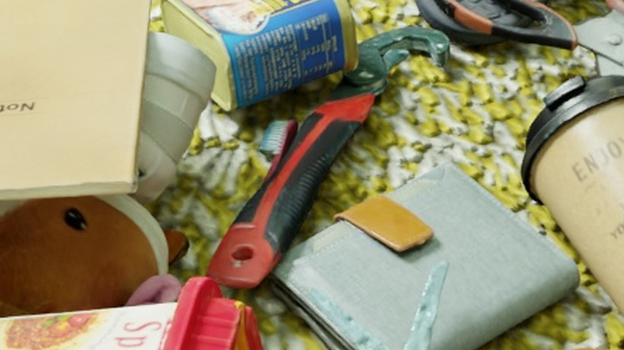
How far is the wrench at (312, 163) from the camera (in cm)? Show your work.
Opposite edges: (416, 26), (208, 276)
Actual size across the line of sight ≈ 18.3 cm
Apparent size = √((416 - 208)² + (276 - 26)²) = 325 px
Focal length ≈ 1290 px
Depth = focal length · actual size / apparent size = 1290 · 18.3 / 325 = 72.6 cm
